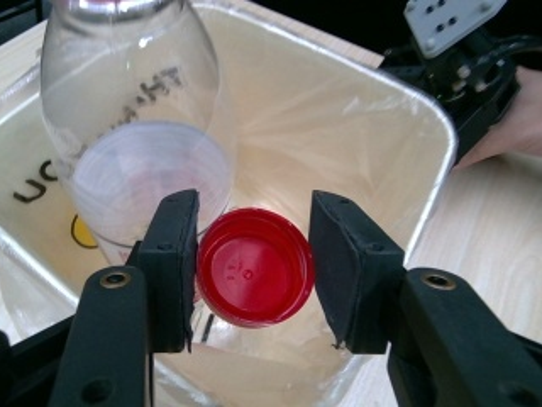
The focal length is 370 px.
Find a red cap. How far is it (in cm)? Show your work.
Pixel: (254, 273)
Edges: (255, 209), (255, 326)
Size in the image = 326 - 209 = 117 px
Real size ≈ 3.1 cm
Distance = focal length * real size / size in the image = 370 * 3.1 / 117 = 9.8 cm
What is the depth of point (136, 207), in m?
0.12
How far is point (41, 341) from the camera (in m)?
0.07
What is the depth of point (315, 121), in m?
0.20
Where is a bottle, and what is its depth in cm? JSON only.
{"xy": [138, 111], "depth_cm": 9.6}
